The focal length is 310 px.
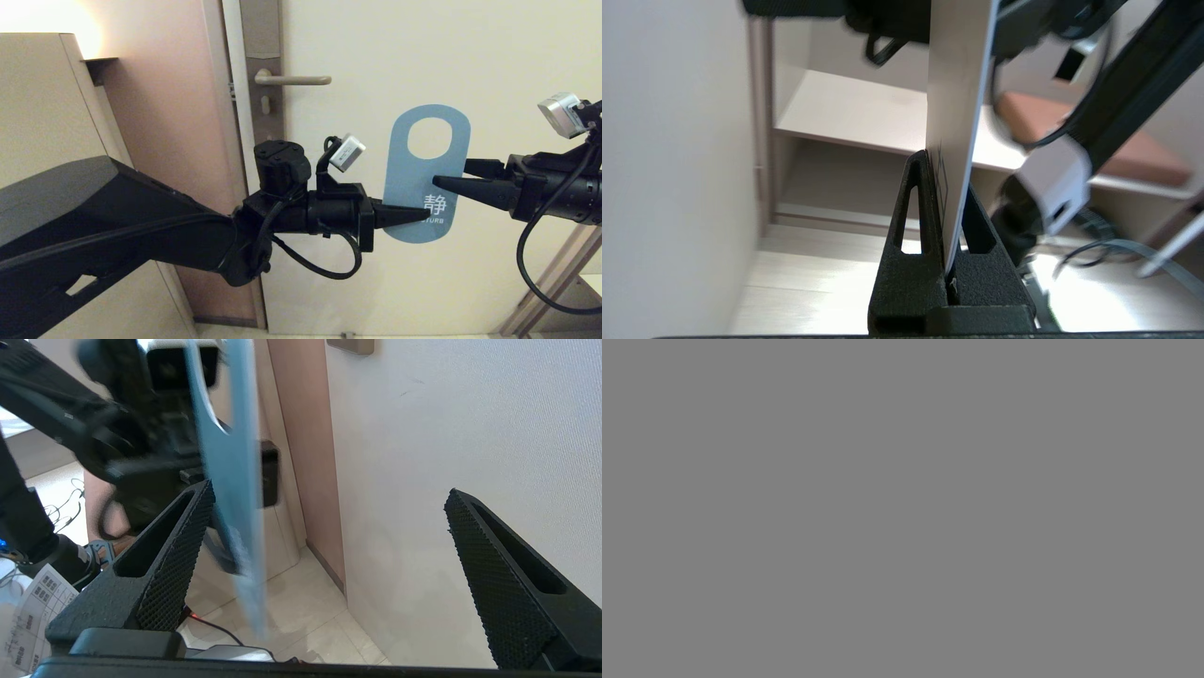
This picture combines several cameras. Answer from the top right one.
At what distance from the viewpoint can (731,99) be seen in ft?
1.99

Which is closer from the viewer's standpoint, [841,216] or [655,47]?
[655,47]

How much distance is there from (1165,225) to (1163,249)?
4.56 inches

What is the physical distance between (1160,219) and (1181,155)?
0.956 ft

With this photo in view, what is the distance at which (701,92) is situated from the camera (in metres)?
0.48

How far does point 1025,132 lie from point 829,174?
76.8 centimetres

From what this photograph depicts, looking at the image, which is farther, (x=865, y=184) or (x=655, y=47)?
(x=865, y=184)

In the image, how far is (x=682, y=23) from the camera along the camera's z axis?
409mm

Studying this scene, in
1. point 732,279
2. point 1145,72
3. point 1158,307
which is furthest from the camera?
point 1158,307

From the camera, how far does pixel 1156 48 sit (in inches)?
13.48

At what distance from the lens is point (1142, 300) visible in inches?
52.13

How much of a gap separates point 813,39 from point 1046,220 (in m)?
1.05

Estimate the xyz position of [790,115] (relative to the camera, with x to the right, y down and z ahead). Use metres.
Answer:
(-0.341, -0.175, 0.927)

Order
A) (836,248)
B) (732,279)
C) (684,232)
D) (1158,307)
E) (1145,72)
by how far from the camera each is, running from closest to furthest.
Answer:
(1145,72) → (684,232) → (732,279) → (836,248) → (1158,307)

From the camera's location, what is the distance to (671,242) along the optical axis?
0.45 meters

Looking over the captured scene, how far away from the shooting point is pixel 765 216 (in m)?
0.96

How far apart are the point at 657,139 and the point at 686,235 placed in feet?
0.59

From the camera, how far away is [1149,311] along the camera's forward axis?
1.29 meters

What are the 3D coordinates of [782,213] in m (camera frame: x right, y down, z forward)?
(-0.409, 0.136, 1.035)

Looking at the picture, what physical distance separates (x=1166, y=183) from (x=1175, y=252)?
1.141ft

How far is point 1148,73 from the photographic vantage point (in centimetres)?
34.8

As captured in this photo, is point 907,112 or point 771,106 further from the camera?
point 907,112

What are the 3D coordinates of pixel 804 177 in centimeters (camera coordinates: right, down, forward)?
(-38.2, 1.4, 118.5)
